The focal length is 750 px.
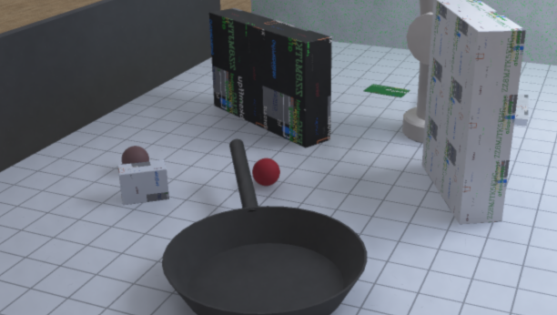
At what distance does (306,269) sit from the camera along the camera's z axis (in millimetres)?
921

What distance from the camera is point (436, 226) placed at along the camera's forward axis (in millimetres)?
1021

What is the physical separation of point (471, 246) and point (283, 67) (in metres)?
0.469

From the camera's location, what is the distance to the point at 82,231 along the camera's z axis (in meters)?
1.027

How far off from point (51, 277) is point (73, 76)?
67.4 cm

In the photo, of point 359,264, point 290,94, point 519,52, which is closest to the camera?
point 359,264

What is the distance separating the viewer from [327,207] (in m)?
1.079

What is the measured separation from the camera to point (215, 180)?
3.825 feet

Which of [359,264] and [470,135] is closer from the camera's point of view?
[359,264]

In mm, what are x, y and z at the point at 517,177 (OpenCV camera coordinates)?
(376, 32, 1156)

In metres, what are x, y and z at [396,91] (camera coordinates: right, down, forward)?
(0.244, -0.137, 1.540)

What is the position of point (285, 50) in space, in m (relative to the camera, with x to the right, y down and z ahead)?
(0.012, -0.178, 1.248)

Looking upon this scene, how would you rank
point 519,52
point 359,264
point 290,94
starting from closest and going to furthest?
point 359,264 → point 519,52 → point 290,94

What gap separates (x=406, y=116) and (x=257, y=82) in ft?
0.894

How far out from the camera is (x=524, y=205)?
1.072 meters

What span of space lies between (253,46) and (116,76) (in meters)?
0.447

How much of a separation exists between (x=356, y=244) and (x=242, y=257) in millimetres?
149

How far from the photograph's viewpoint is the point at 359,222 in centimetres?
103.5

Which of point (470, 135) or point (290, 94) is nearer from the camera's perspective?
point (470, 135)

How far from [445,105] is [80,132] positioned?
66.4 centimetres

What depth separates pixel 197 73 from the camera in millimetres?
1671

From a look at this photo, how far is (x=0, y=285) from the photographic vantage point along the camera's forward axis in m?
0.911
